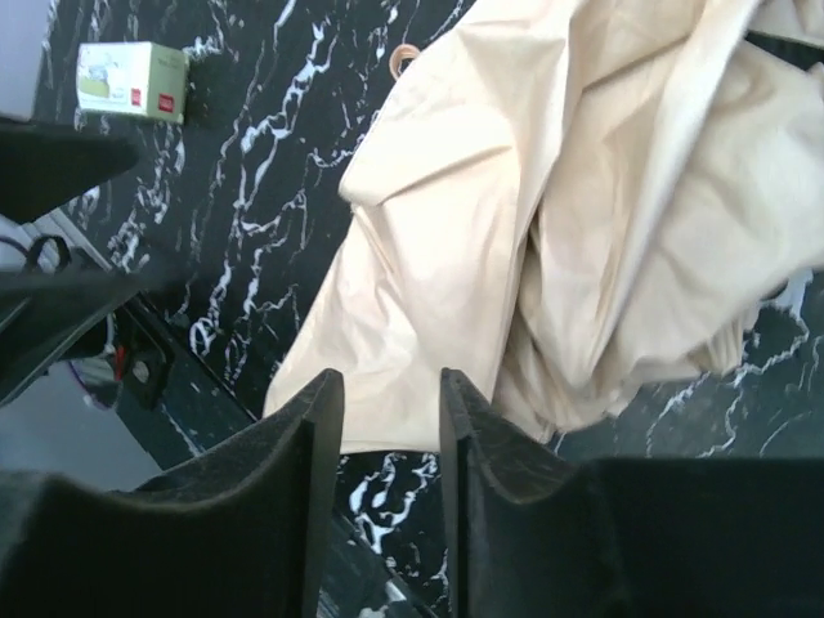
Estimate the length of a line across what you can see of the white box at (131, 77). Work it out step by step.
Physical span ~ 5.4 cm
Endpoints: (127, 113), (136, 43)
Span in the image = sqrt((136 - 127)**2 + (113 - 43)**2) = 71 px
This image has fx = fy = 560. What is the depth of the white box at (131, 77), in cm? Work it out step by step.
Depth = focal length * physical span / span in the image = 560 * 5.4 / 71 = 42.6 cm
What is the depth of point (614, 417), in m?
0.282
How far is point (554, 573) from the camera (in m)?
0.039
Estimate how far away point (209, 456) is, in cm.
8.8
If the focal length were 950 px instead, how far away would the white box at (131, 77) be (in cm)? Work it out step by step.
Depth = focal length * physical span / span in the image = 950 * 5.4 / 71 = 72.3 cm
